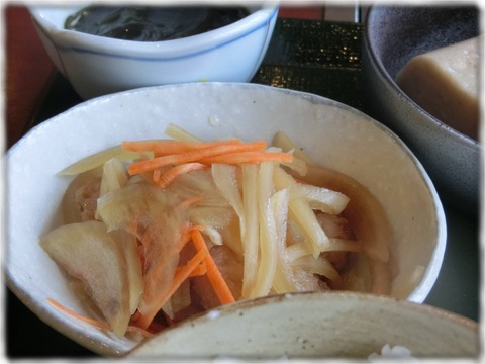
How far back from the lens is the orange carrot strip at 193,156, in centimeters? 26.9cm.
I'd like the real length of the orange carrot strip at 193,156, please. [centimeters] 4.1cm.
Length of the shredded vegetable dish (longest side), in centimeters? 9.8cm.
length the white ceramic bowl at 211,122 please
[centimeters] 12.6cm.
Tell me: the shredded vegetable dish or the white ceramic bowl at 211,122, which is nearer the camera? The shredded vegetable dish.
